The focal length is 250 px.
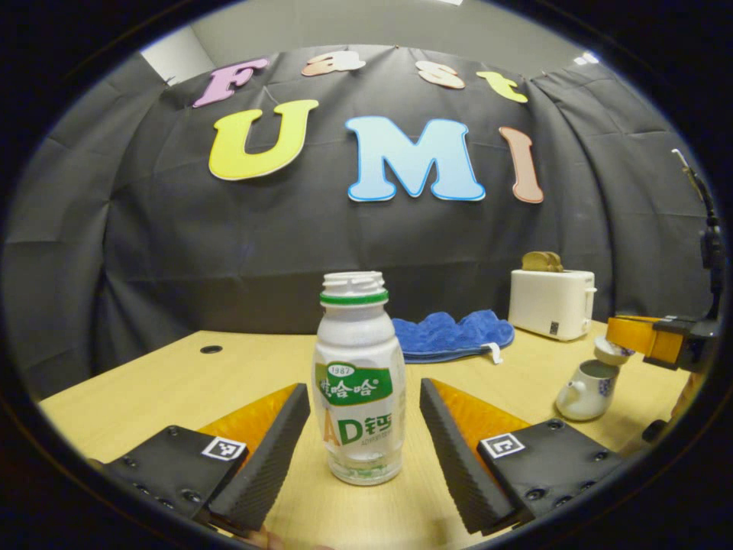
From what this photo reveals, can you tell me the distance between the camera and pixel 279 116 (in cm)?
58.4

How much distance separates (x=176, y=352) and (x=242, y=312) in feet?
0.755

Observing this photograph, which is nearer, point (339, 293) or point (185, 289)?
point (339, 293)

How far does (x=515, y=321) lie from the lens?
22.15 inches

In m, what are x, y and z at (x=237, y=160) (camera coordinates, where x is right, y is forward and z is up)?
(-0.383, 0.581, 0.392)

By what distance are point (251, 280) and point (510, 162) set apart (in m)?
0.872

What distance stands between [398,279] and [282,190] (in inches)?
15.94

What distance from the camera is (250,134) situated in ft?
1.917

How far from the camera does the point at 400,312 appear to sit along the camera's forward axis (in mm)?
606

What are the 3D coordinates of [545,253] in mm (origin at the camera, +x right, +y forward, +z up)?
(438, 478, 61)

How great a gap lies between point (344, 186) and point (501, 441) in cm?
63.1

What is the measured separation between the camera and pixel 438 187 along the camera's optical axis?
23.18 inches

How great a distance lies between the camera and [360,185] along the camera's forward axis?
0.588m

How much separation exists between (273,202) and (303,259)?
0.641 ft

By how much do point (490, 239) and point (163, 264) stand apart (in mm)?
1005

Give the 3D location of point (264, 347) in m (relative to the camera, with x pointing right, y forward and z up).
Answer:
(-0.236, 0.509, -0.190)

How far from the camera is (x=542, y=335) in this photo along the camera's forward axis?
46.2 centimetres

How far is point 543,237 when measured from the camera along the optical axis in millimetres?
613

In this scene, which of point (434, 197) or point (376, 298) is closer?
point (376, 298)

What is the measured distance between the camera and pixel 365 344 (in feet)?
0.386

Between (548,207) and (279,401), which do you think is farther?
(548,207)
